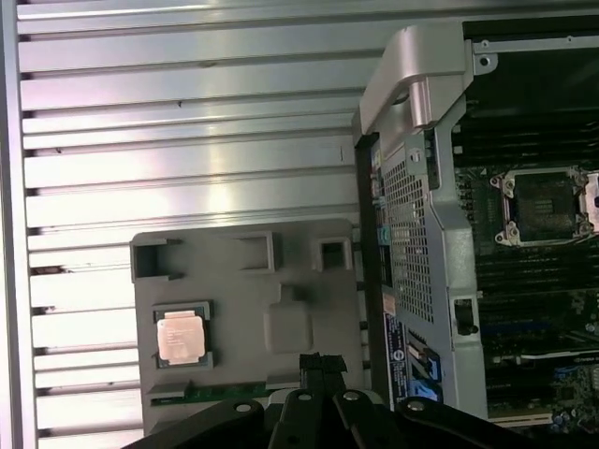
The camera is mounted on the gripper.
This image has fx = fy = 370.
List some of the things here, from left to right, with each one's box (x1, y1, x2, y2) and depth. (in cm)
green RAM module: [152, 383, 272, 406]; 34.4 cm
CPU processor: [153, 301, 213, 369]; 34.5 cm
CPU processor: [490, 167, 599, 246]; 35.8 cm

